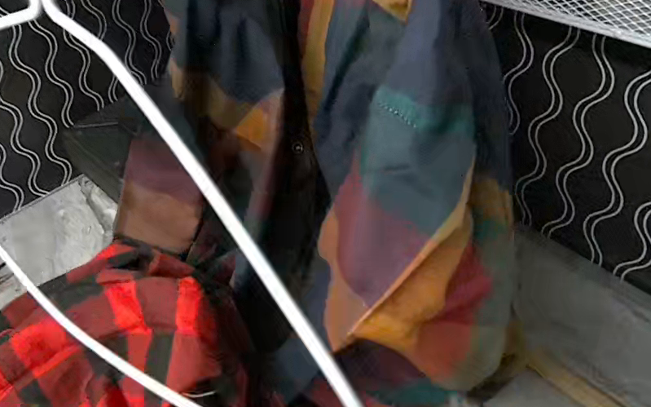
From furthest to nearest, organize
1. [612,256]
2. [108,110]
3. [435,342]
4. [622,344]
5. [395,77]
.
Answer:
[108,110], [612,256], [622,344], [435,342], [395,77]

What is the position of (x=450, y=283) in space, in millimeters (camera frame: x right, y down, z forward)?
(63, 37, 308)

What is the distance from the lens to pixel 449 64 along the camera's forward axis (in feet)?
0.818

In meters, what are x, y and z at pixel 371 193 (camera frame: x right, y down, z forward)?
(0.021, -0.006, 0.277)

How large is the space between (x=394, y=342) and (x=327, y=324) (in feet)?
0.144

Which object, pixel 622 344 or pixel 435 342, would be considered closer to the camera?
pixel 435 342

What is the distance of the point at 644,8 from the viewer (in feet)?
1.246

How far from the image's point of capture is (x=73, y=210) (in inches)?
29.74

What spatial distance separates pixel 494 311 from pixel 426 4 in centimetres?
17.6

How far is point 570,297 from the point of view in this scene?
24.80 inches

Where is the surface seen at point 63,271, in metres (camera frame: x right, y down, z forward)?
(-0.339, 0.079, 0.679)

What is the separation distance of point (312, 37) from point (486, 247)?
235 millimetres

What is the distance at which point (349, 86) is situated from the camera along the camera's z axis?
0.424 meters

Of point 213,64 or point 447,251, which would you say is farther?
point 213,64

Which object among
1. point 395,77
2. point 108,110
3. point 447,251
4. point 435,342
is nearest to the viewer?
point 395,77

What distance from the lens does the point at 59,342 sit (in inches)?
16.44

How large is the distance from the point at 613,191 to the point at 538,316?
0.149 metres

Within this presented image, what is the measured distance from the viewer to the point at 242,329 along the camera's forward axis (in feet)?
1.518

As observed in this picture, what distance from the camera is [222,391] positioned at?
1.301 feet

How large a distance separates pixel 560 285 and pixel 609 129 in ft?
0.532

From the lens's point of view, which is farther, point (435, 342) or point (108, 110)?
point (108, 110)

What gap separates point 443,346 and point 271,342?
0.631 ft

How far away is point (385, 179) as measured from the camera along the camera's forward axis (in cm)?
26.9
